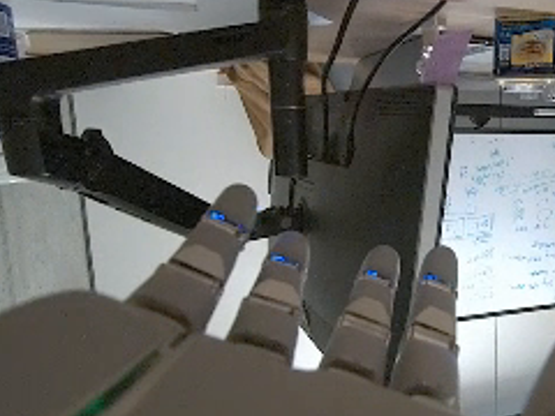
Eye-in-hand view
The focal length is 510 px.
Input: Camera distance of the spot at (408, 142)?
Output: around 0.55 metres
Input: is the spot at (528, 172) more distant from the lens than the spot at (58, 269)
True or false?
Output: true
Input: Compare the depth of the spot at (156, 17) and the whiteboard near (512, 234). Which is farther?
Output: the whiteboard near (512, 234)
Input: Quick sanity check: the spot at (514, 190) more than 1.3 metres out from the camera? True or false?
Output: true
Input: How long would a straight line from the spot at (301, 149) to the whiteboard near (512, 234) be?
Output: around 1.88 metres
Input: Looking at this photo, what's the depth of the spot at (301, 149)?
Output: around 0.55 metres
Input: What's the range from the camera to the spot at (126, 102)?
Output: around 2.16 metres
Input: Distance from the spot at (156, 17) to the spot at (528, 172)?
Output: around 1.92 metres
